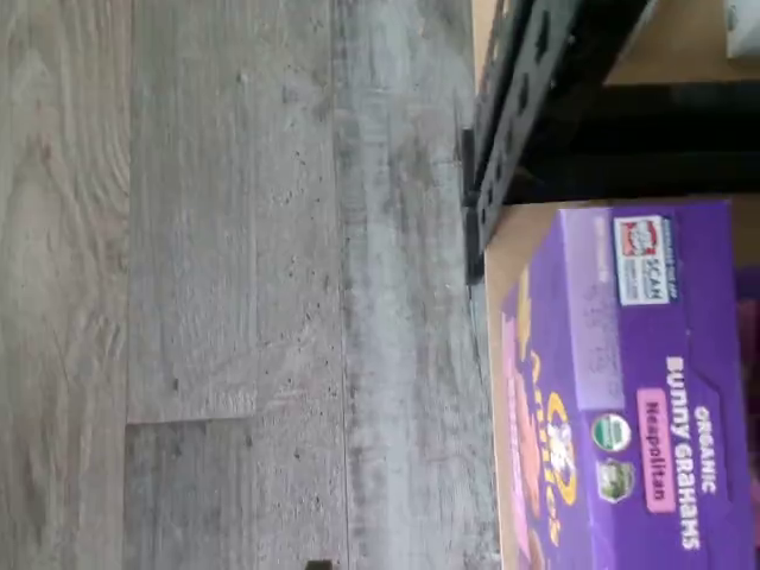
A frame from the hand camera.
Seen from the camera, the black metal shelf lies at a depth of 33.2 cm.
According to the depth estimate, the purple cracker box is 19.6 cm from the camera.
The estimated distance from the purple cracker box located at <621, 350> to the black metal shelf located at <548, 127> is 16.5 cm.
